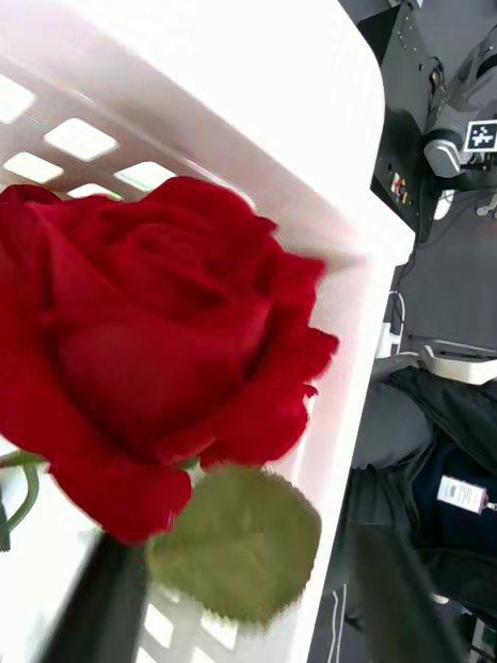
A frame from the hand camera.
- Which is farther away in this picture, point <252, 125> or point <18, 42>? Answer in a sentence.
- The more distant is point <252, 125>.
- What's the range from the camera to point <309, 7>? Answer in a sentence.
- That's 0.293 m.
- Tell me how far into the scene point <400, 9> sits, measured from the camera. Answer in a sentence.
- The camera is 1.445 m from point <400, 9>.
